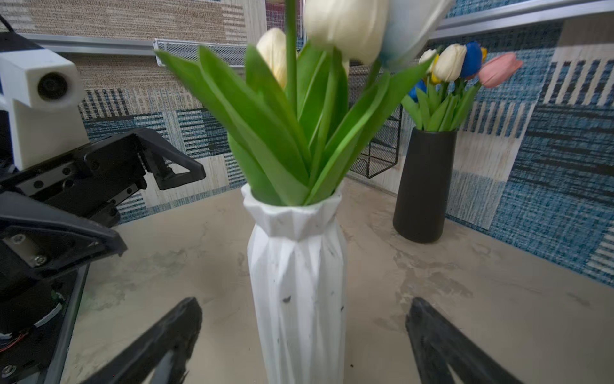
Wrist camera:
Prompt: Measuring distance in pixels from the image's bottom edge, which of the cream tulip @ (x=448, y=66) or the ribbed white vase @ (x=297, y=252) is farther?
Response: The cream tulip.

Prompt: Would the cream tulip @ (x=448, y=66) have to shift left in the image to move horizontally toward the taller white tulip @ (x=344, y=24)?
Response: Yes.

Prompt: To centre the black vase @ (x=419, y=219) in the photo, should the camera be panned right or left?
Response: Right.

Prompt: Is the cream tulip @ (x=448, y=66)'s pixel x-coordinate less than half the image width?
Response: No.

Prompt: Cropping in from just one edge, from which edge, bottom or top, would the black vase @ (x=419, y=219) survive longer than the taller white tulip @ (x=344, y=24)?
Response: Top.

Prompt: Would tapping the black vase @ (x=419, y=219) from the left move it closer to the middle of the image?
Response: No.

